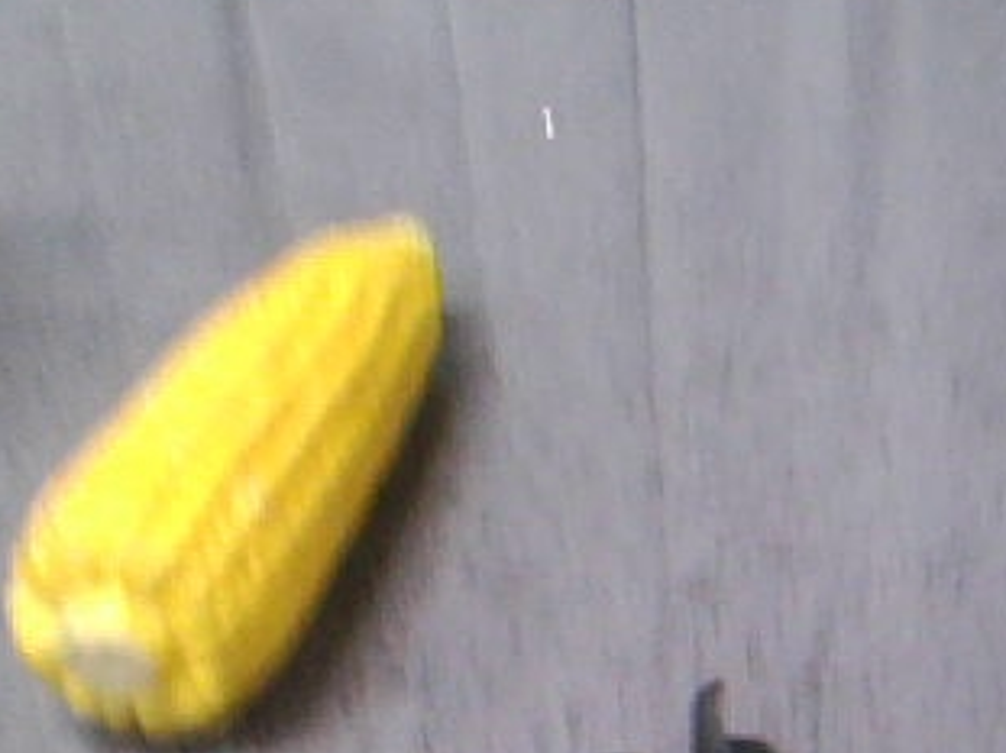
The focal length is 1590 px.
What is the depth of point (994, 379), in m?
0.404
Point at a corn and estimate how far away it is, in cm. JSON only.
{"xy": [179, 557], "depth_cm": 27.6}
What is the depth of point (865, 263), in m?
0.471
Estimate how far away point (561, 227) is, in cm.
50.6
